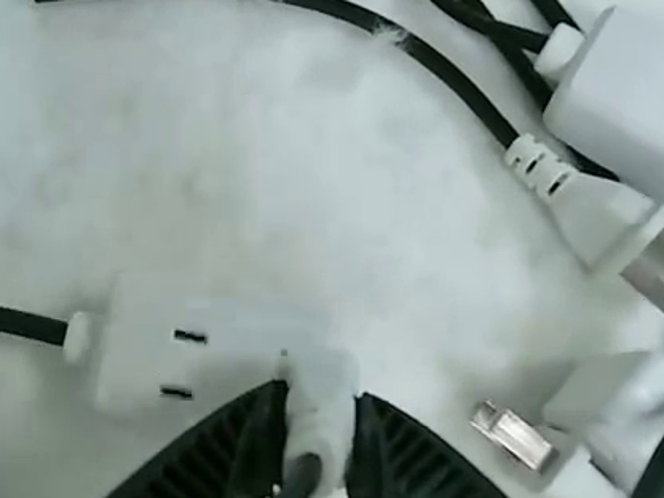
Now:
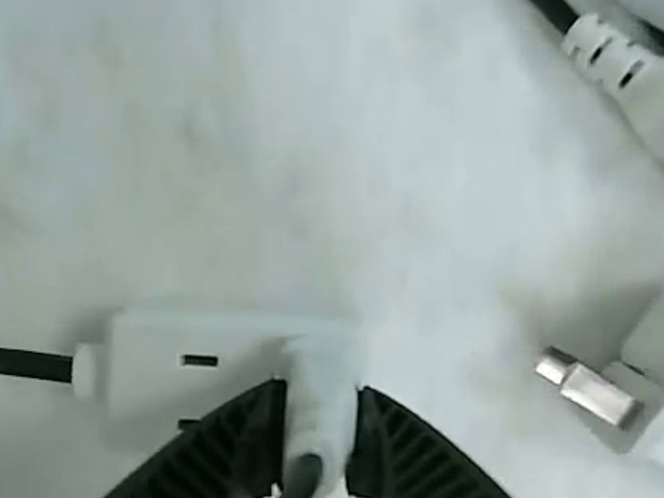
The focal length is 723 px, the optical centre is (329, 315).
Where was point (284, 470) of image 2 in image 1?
on the gripper
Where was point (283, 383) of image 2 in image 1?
on the gripper
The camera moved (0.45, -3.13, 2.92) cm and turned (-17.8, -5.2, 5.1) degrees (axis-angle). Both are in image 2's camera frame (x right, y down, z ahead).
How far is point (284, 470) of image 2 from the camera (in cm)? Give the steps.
Match in image 1: it moves with the camera, so can't triangulate
Depth by eye ≈ 12.1 cm
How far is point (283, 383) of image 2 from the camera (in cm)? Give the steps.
Match in image 1: it moves with the camera, so can't triangulate
Depth by eye ≈ 13.5 cm
